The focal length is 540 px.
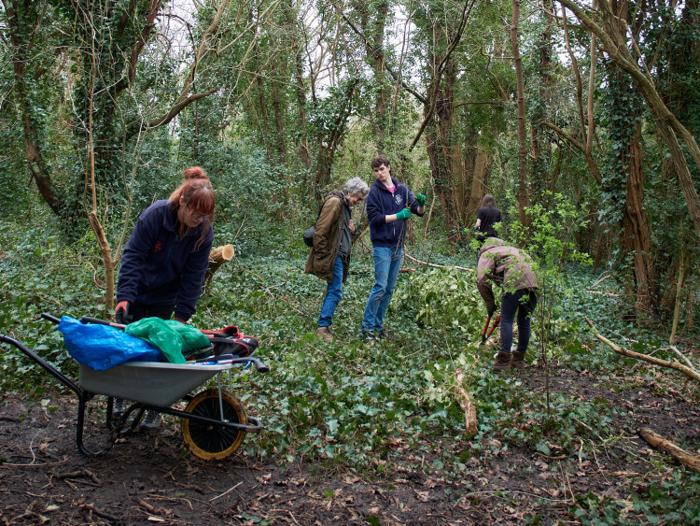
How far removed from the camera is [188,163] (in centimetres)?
1191

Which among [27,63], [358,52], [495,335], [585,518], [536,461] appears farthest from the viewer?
[358,52]

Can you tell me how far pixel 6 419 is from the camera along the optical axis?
11.9 ft

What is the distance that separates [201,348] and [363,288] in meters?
5.65

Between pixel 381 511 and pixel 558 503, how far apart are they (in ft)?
3.27

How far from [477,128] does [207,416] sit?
17900 mm

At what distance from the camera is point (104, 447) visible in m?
3.31

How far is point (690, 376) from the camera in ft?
10.9

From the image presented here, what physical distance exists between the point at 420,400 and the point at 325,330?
1.99m

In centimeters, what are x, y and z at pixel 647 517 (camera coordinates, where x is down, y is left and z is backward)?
(127, -148, -268)

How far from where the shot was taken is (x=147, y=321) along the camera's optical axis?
292 cm

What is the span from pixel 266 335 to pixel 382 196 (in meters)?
1.97

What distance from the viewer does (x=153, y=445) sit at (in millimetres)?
3379

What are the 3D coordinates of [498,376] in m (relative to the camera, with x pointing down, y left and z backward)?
(1.02, -1.34, -4.84)

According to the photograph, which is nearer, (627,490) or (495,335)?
(627,490)

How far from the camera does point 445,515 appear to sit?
287 centimetres

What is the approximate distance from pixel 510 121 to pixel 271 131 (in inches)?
299

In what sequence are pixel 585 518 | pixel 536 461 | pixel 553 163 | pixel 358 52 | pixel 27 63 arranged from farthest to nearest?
pixel 553 163
pixel 358 52
pixel 27 63
pixel 536 461
pixel 585 518

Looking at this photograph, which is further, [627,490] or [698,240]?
[698,240]

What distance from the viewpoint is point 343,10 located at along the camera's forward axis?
13.7 metres

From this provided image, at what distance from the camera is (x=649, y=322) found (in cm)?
705

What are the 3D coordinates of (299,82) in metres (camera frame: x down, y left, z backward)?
(-5.92, 1.67, -17.66)

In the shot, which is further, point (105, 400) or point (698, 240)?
point (698, 240)
